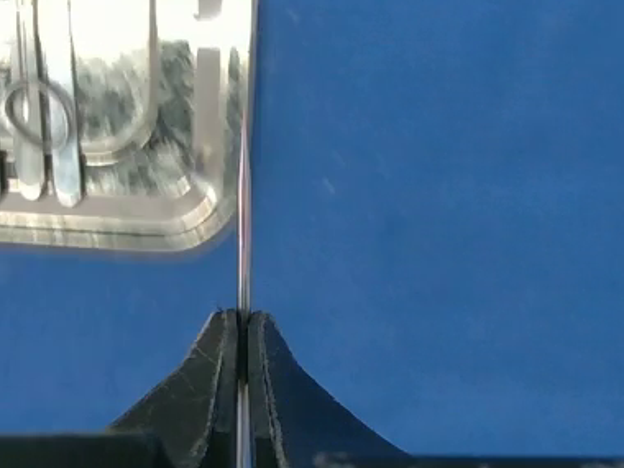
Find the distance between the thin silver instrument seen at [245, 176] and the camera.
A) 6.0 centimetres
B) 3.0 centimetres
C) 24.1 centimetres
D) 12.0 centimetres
C) 24.1 centimetres
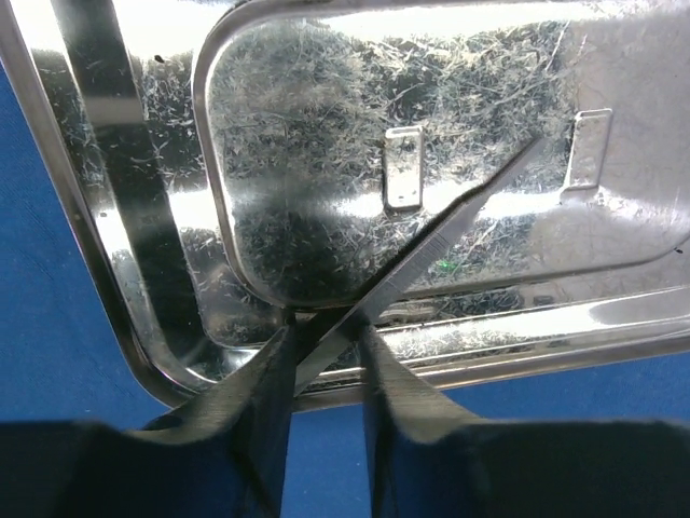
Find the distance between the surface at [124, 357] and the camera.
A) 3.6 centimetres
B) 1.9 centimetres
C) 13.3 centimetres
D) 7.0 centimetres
C) 13.3 centimetres
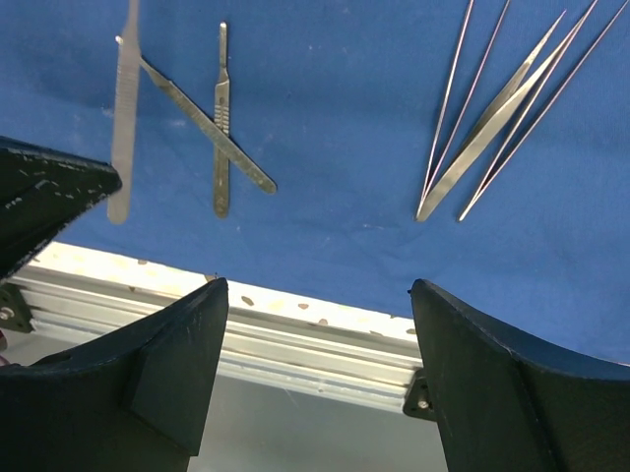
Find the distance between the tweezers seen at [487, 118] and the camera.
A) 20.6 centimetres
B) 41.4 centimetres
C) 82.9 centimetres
A) 20.6 centimetres
